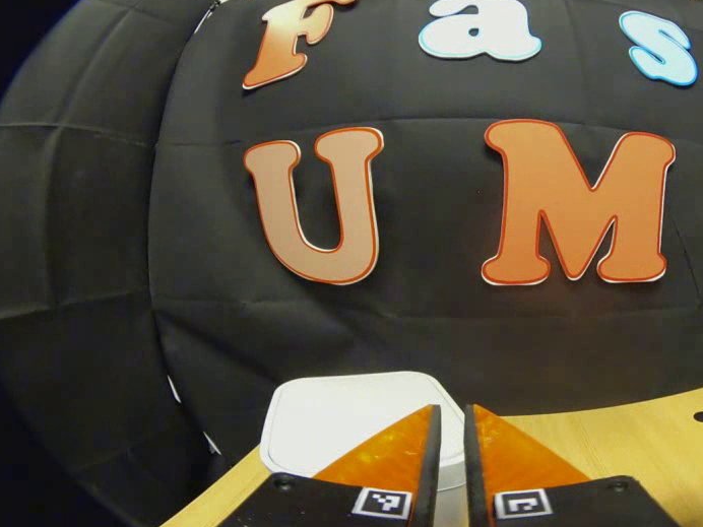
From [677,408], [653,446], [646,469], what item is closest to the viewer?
[646,469]

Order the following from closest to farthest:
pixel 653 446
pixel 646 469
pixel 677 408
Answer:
pixel 646 469 < pixel 653 446 < pixel 677 408

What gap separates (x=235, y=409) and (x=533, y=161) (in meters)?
0.994

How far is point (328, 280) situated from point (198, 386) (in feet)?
1.835

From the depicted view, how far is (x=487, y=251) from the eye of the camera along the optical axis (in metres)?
0.516

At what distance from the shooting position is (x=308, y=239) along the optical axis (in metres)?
0.641

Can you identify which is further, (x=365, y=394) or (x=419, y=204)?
(x=419, y=204)

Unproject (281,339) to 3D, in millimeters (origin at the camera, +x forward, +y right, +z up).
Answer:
(726, -168, -194)

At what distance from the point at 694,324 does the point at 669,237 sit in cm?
26.9

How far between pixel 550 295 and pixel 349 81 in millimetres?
596

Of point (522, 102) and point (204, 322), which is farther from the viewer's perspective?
point (204, 322)

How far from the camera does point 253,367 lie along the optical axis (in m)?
0.790

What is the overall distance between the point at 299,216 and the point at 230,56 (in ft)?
1.734

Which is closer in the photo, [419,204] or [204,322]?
[419,204]

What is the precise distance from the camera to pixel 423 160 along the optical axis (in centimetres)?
51.8

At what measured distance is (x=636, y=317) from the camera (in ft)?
1.484

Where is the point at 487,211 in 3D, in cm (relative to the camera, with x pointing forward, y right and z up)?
(50.0, 22.2, 9.9)

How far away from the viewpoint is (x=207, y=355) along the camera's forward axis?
0.778m

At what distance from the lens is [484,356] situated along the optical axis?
0.583m

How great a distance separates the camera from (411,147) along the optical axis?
0.520m

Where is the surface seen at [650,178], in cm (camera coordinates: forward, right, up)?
(36.8, 50.3, 17.4)

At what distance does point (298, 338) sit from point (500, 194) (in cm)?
53.9

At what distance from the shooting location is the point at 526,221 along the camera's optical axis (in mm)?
475
